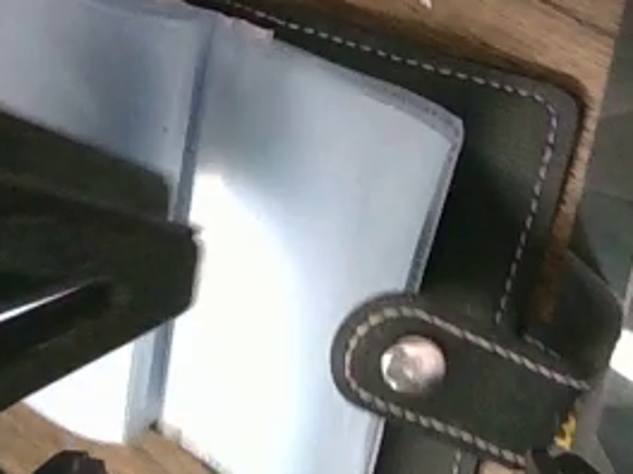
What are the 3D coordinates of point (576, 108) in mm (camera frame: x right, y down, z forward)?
(42, -21, 150)

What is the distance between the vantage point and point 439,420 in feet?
0.491

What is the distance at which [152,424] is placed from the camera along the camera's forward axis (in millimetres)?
220

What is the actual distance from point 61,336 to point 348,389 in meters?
0.046

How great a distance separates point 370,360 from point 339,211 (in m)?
0.032

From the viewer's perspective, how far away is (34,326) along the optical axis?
0.485ft

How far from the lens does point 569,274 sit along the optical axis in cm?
15.8

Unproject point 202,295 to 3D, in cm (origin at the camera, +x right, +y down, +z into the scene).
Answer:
(-2.3, 1.2, 19.1)

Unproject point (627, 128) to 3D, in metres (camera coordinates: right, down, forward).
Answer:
(0.049, -0.017, 0.147)

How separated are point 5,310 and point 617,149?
10.1cm

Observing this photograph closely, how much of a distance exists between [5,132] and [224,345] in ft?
0.212

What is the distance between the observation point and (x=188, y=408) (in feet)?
0.665

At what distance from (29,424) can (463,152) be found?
151 mm

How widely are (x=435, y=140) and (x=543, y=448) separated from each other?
5.3 centimetres

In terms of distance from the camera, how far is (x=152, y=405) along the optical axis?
210mm

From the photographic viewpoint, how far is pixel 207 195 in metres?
0.184

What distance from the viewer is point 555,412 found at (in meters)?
0.152

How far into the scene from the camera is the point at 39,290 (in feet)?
0.496
